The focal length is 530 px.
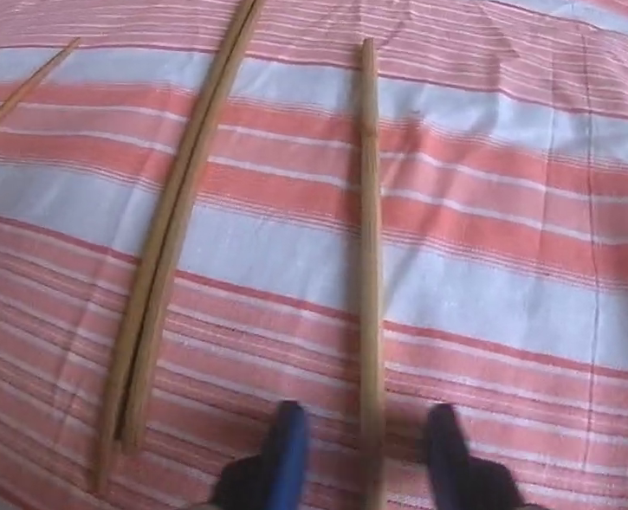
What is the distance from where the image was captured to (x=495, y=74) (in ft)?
0.65

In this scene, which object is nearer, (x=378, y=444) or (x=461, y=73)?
(x=378, y=444)

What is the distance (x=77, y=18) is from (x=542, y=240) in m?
0.27

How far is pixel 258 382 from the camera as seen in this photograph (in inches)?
5.18

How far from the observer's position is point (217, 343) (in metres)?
0.14

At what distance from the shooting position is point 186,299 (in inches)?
5.84

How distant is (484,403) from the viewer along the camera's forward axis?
124mm

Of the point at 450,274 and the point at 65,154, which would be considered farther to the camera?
the point at 65,154

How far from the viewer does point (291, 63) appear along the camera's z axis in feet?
0.69

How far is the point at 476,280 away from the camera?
14.5cm

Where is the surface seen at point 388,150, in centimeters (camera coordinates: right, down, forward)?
(2.5, -3.6, 17.7)

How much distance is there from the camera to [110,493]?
0.12 m

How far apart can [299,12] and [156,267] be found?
151 mm

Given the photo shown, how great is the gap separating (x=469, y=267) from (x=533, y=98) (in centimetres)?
8.8

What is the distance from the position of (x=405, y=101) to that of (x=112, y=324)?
0.423 ft

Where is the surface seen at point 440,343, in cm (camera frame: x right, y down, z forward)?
(3.3, 2.3, 13.4)

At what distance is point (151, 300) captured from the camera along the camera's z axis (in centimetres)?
14.6

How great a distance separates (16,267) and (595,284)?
0.603ft

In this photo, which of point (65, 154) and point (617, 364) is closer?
point (617, 364)

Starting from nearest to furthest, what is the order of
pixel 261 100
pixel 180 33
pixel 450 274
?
pixel 450 274 → pixel 261 100 → pixel 180 33

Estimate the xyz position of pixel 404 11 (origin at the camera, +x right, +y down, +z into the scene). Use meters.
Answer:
(0.041, -0.116, 0.231)

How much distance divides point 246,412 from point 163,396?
0.02 metres

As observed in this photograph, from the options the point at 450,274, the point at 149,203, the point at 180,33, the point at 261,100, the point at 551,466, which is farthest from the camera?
the point at 180,33
